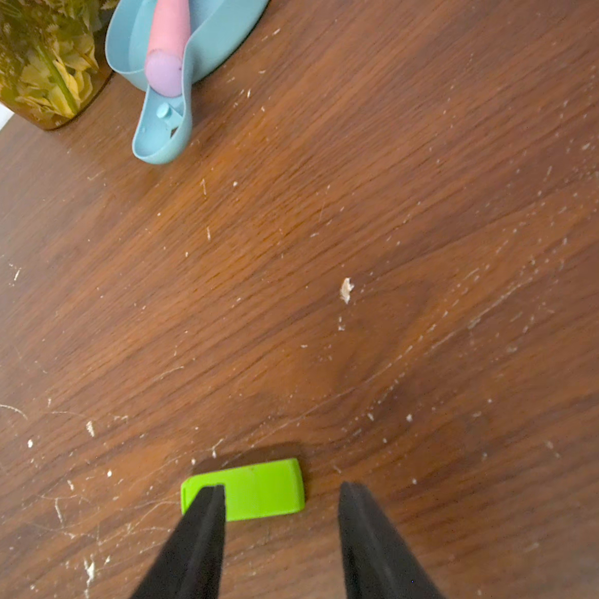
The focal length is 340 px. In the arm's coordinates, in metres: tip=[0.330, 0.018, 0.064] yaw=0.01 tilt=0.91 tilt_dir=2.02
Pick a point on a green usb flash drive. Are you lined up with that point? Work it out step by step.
Green usb flash drive: at (263, 488)
Spot straight below the gripper: (330, 486)
Offset right in the image ≈ -0.026 m
Offset up in the image ≈ -0.002 m
Image right, in the arm's axes = (cos(yaw), sin(yaw)) = (cos(0.01), sin(0.01)) = (1.000, 0.010)
Image up, in the arm's axes = (-sin(yaw), cos(yaw)) = (-0.010, 1.000)
Move = offset right × image right + offset up × image up = -0.026 × (1.000, 0.010) + (-0.002) × (-0.010, 1.000) = (-0.026, -0.002) m
New position = tip + move = (0.330, 0.018) + (-0.026, -0.002) = (0.304, 0.016) m
Distance to move = √((-0.026)² + (-0.002)²) = 0.026 m
Lined up (within 0.02 m)? 0.026 ≥ 0.02, so no
